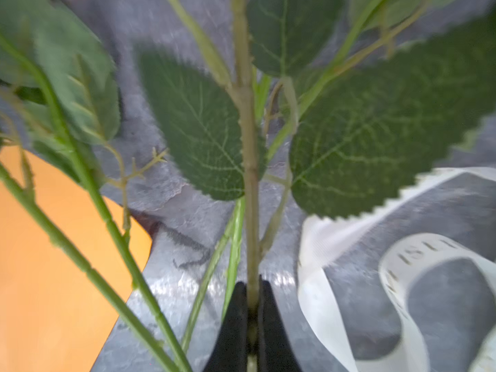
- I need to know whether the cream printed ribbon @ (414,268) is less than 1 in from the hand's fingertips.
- no
